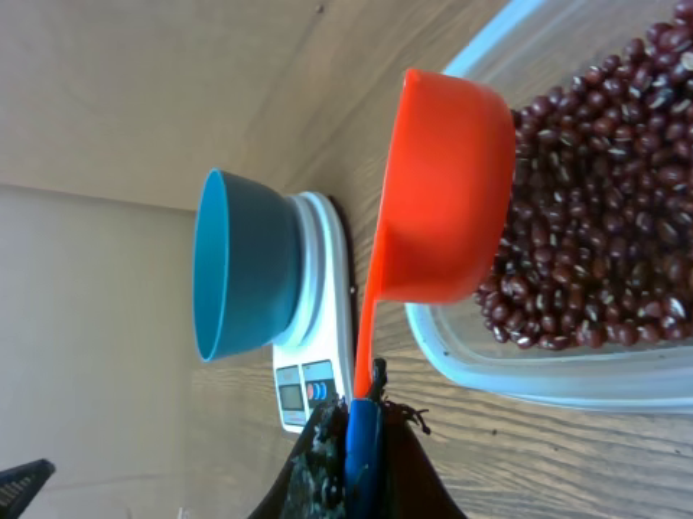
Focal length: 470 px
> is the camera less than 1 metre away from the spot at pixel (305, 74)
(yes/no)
Yes.
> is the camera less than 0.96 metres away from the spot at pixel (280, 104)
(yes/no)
Yes.
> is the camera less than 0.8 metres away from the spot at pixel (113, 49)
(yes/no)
Yes.
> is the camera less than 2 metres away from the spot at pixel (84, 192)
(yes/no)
Yes.
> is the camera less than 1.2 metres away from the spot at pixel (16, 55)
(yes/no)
Yes.
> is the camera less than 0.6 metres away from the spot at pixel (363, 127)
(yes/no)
Yes.
